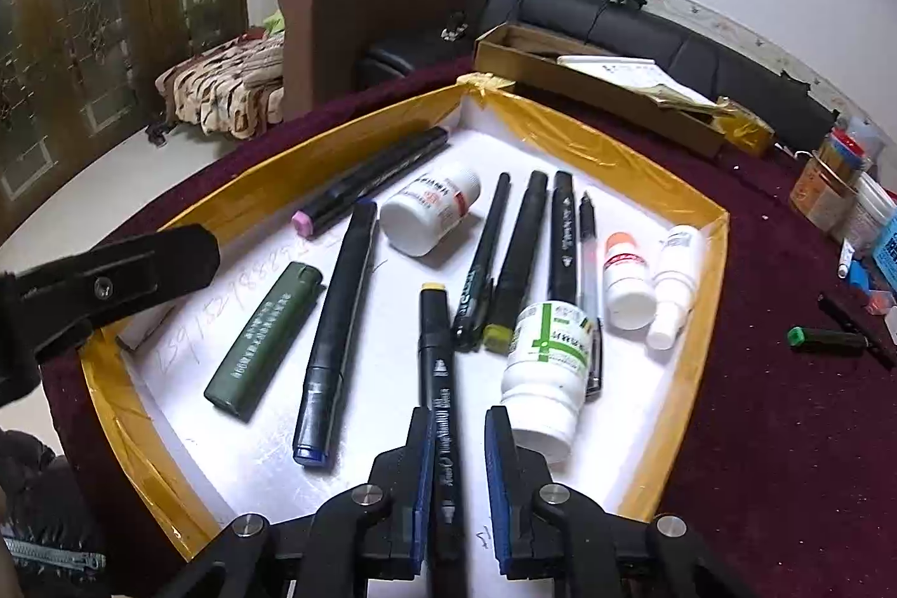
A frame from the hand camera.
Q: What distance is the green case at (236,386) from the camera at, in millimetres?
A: approximately 135 mm
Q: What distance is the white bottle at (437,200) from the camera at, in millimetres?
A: approximately 182 mm
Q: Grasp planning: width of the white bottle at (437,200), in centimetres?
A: approximately 3 cm
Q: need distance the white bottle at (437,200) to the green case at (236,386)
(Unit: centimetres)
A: approximately 12 cm
